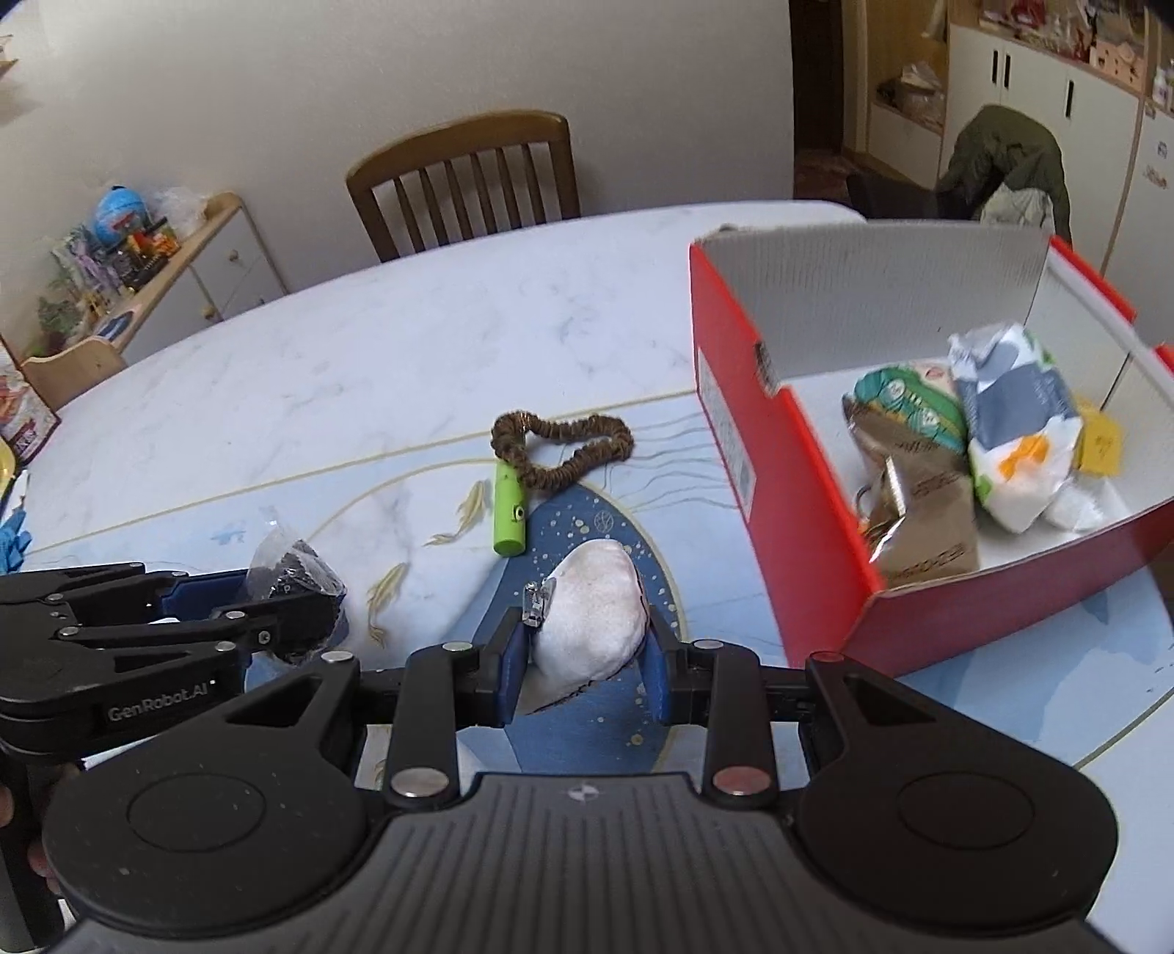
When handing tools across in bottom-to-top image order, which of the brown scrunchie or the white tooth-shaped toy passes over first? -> the white tooth-shaped toy
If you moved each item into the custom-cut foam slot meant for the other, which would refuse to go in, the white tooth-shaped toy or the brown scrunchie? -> the brown scrunchie
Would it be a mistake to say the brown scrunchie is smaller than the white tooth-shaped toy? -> yes
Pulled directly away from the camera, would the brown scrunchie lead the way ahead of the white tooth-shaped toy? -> yes
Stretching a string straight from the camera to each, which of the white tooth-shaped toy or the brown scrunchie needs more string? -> the brown scrunchie
